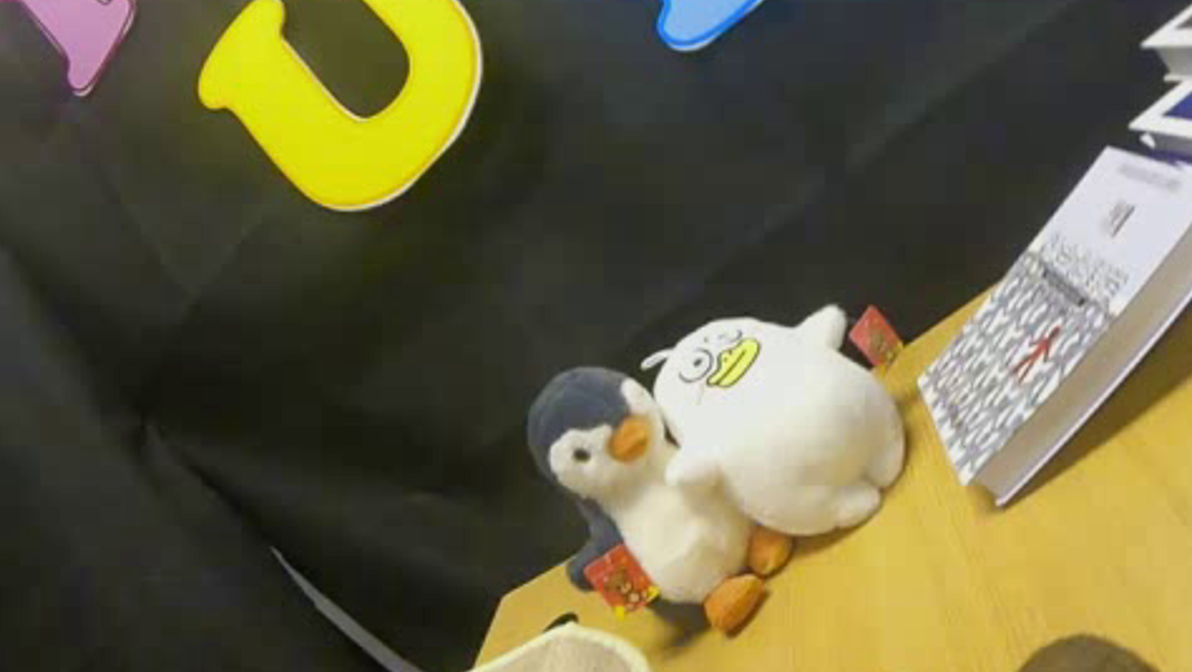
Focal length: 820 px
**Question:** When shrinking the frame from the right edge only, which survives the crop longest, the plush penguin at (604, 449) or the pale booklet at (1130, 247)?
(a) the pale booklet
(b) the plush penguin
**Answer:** b

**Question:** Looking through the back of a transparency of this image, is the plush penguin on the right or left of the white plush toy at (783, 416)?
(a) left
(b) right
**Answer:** b

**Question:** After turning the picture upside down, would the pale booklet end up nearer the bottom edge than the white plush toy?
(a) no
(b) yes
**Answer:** b

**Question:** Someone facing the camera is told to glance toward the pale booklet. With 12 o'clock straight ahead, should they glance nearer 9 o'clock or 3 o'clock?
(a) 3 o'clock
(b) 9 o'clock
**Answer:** b

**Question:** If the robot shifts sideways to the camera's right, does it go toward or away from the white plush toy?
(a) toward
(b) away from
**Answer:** a

